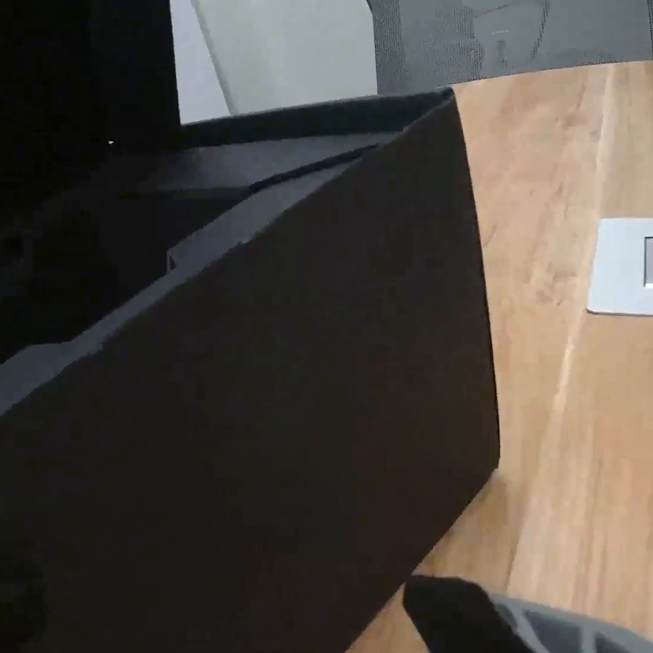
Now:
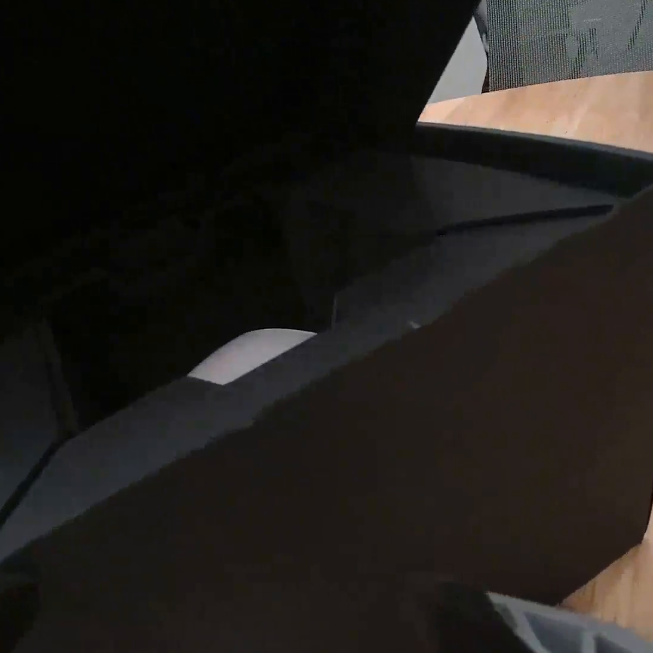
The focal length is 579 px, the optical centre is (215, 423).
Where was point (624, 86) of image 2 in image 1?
[494, 88]
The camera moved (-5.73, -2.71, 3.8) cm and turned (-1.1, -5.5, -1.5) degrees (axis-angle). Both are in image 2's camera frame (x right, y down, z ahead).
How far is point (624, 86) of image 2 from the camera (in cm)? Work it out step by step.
Same point in image 1: (494, 88)
Lens distortion: too large to triangulate
Depth by eye ≈ 60.1 cm
